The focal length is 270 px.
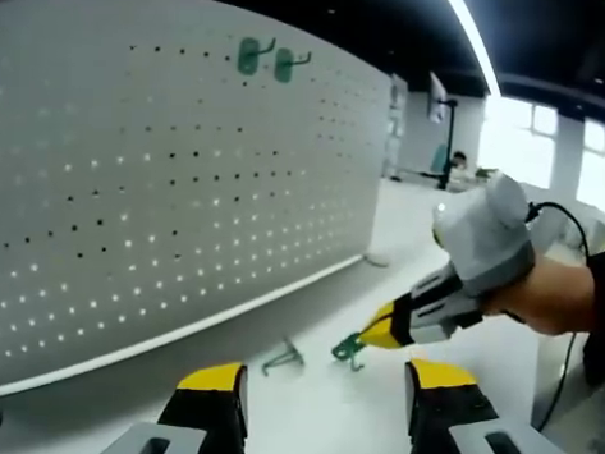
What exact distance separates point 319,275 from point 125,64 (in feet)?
1.344

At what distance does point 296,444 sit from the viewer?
0.171 m

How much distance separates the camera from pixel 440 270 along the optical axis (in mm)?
240

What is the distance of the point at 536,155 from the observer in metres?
3.247

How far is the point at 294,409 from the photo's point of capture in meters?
0.207

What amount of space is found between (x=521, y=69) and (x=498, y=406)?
479.0cm

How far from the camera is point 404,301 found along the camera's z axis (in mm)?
245

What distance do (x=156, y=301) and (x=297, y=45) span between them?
342 millimetres

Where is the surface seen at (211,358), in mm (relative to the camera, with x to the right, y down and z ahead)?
(-101, 142, 261)

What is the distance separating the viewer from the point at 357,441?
0.568 feet

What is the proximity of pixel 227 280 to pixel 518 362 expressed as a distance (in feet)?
1.304

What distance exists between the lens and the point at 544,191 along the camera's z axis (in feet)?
10.568

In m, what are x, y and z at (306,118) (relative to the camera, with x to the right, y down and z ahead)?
(0.003, -0.143, 0.340)

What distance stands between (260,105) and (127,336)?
0.970ft

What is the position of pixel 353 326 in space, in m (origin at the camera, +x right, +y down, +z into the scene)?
(0.066, 0.130, 0.335)

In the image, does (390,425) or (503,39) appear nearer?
(390,425)

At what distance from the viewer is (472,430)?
48mm

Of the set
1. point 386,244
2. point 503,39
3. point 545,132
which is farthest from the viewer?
point 545,132

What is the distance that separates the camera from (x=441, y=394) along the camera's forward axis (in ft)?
0.237

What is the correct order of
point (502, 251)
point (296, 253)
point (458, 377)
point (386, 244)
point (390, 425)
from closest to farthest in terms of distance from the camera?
point (458, 377)
point (502, 251)
point (390, 425)
point (296, 253)
point (386, 244)

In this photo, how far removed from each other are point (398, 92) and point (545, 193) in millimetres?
3103

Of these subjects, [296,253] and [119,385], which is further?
[296,253]

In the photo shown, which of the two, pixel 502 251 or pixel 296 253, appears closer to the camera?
pixel 502 251
